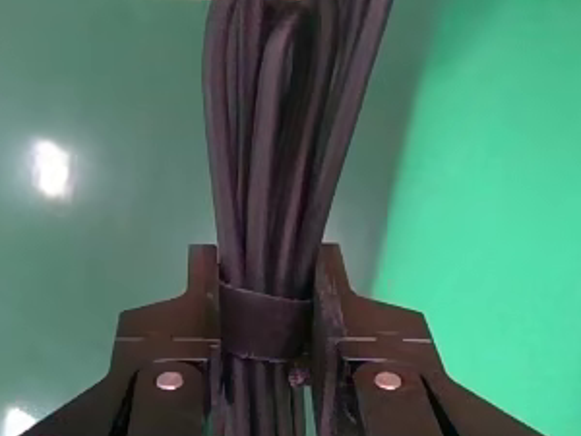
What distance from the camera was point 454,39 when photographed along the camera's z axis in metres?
0.369

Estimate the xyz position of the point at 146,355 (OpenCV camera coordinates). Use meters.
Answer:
(-0.023, 0.022, 0.130)

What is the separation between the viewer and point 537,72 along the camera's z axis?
35.0cm

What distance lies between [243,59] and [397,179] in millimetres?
248

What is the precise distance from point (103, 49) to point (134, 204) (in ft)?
0.313

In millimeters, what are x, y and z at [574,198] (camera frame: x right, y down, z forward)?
(112, -7, 345)

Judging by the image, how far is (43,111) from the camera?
55.1 centimetres

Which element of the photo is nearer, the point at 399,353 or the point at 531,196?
the point at 399,353

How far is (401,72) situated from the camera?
1.265 ft

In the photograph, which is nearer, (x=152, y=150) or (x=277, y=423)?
(x=277, y=423)

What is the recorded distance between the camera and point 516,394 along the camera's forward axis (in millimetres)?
367

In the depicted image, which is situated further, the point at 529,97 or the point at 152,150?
the point at 152,150

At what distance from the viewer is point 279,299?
0.151 metres

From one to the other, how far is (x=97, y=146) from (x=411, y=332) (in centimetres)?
40.9

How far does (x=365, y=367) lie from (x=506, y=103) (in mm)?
253

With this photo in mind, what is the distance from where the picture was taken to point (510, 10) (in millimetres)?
354

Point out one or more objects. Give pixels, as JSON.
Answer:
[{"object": "data cable", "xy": [303, 16]}]

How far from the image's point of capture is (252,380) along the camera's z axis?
0.152m
